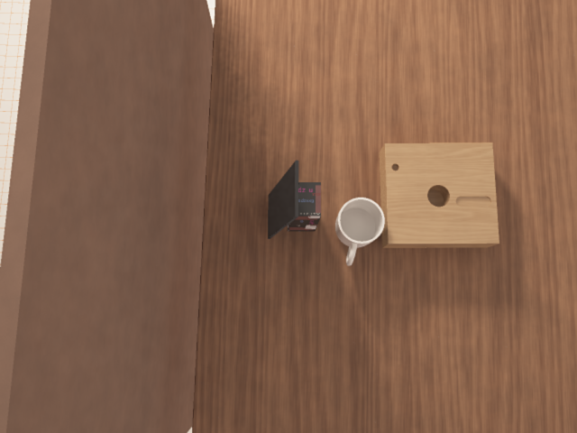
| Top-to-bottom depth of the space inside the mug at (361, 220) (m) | 0.07 metres |
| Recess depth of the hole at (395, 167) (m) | 0.01 metres |
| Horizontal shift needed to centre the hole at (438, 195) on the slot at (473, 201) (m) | 0.06 metres |
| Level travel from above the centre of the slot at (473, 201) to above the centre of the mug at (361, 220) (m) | 0.21 metres |
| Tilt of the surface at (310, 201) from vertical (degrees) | 90 deg |
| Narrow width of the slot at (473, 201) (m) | 0.02 metres |
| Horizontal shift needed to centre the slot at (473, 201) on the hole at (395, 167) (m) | 0.16 metres |
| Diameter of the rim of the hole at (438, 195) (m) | 0.04 metres |
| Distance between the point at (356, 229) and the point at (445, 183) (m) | 0.19 metres |
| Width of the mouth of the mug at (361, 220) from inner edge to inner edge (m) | 0.08 metres |
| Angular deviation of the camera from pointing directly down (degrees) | 10 deg |
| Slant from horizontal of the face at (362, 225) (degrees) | 0 deg |
